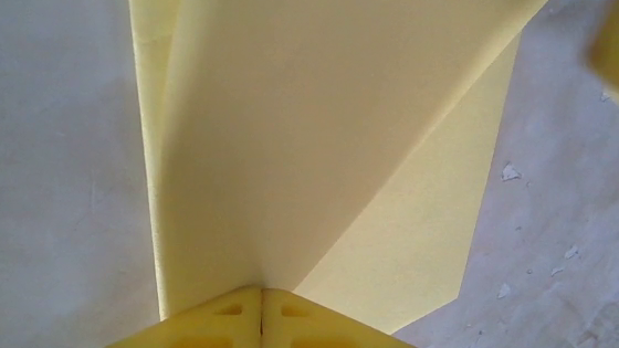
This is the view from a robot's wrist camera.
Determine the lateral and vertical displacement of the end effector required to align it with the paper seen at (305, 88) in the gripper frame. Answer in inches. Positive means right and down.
(0.3, -1.9)
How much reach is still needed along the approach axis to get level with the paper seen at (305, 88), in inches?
0.3
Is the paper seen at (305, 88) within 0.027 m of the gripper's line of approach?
no
